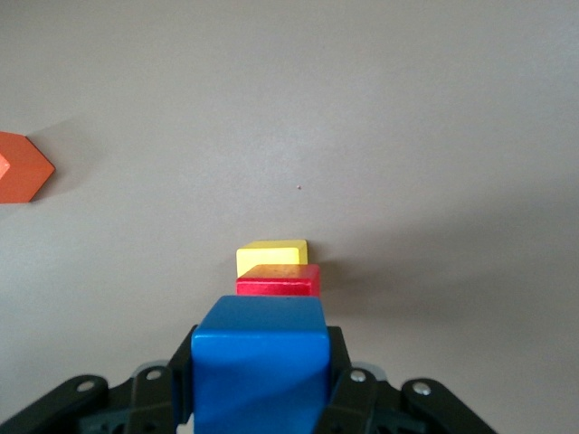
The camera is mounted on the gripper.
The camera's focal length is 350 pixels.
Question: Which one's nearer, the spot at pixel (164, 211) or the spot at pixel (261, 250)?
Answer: spot at pixel (261, 250)

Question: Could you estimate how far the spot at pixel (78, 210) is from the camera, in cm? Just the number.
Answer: 35.1

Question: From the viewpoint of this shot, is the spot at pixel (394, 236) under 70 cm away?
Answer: yes

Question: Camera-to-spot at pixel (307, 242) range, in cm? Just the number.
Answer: 31.3

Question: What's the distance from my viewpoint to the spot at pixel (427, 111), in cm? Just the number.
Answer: 28.7

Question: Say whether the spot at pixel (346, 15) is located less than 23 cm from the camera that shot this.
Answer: no

